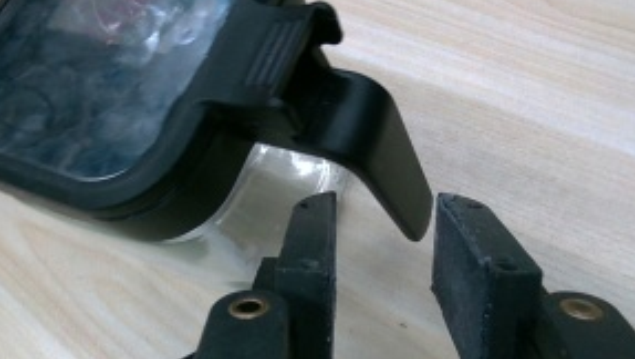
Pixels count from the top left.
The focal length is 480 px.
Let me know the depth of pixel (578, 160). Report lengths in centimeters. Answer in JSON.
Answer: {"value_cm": 15.4}
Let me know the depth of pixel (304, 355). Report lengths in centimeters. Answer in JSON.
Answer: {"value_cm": 7.5}
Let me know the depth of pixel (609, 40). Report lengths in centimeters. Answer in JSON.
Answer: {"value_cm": 16.9}
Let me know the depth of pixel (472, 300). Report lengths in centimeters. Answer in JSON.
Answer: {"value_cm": 7.6}
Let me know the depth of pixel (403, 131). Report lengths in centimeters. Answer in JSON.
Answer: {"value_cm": 10.9}
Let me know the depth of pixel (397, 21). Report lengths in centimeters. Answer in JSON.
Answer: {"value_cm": 19.9}
